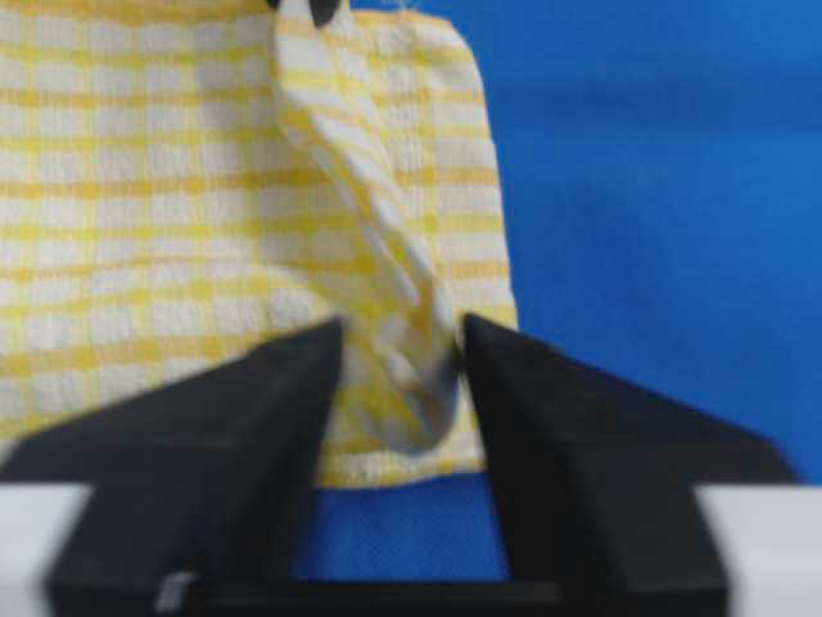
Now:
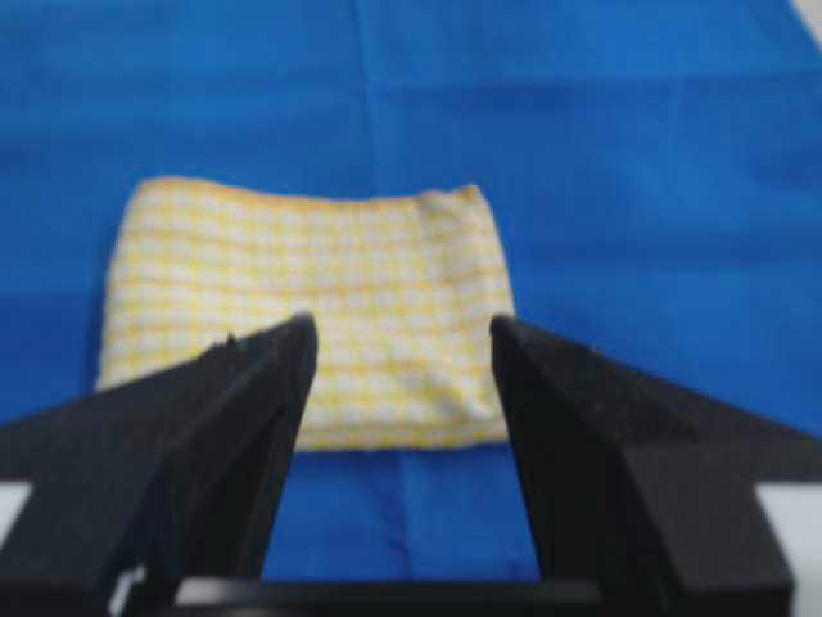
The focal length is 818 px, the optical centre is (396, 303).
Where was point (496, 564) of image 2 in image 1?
out of view
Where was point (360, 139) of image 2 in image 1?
out of view
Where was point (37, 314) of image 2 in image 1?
out of view
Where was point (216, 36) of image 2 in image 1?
out of view
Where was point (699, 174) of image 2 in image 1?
out of view
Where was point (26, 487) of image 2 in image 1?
on the gripper
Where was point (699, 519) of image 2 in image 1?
on the gripper
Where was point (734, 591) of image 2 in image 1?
on the gripper
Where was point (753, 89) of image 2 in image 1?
out of view
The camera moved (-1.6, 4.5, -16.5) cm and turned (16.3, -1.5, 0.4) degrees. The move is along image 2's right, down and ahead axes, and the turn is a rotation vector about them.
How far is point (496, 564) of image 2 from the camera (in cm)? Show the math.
Match in image 1: out of view, so can't triangulate
Depth by eye ≈ 32.6 cm
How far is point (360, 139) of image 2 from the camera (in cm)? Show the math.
Match in image 1: out of view, so can't triangulate
Depth by eye ≈ 45.7 cm
